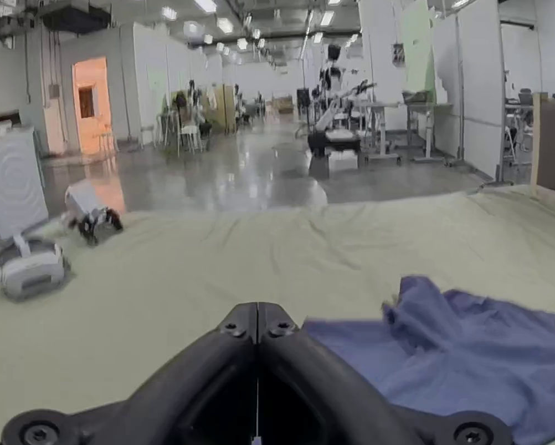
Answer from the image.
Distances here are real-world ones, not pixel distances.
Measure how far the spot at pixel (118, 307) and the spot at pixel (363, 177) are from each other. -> About 2.97 m
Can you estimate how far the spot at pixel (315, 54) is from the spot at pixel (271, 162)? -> About 3.84 m
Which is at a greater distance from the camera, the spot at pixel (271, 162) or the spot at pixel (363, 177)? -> The spot at pixel (271, 162)
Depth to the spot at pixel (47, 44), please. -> About 5.15 m
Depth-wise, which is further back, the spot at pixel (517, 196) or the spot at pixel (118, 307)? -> The spot at pixel (517, 196)
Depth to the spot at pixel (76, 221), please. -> About 0.91 m
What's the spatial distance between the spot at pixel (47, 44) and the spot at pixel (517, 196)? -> About 8.48 m
